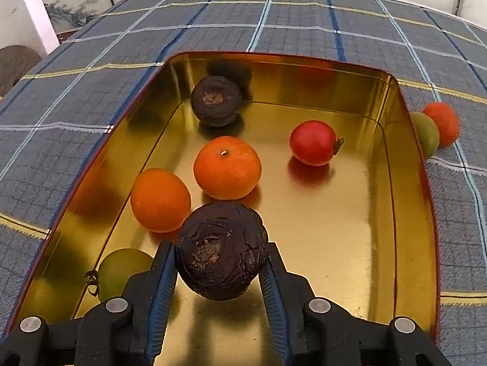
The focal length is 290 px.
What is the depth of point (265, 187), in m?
0.19
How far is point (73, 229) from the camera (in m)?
0.14
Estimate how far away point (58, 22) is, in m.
1.35
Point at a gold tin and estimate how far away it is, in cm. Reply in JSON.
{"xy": [411, 232], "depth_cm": 12.6}
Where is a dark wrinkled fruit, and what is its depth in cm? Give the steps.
Position in the image: (222, 250)
Endpoints: (200, 295), (241, 204)
Apparent size = √((241 − 200)² + (295 − 204)²) = 100 px
True size ≈ 3.8 cm
Depth = focal length × true size / apparent size = 290 × 3.8 / 100 = 11.0 cm
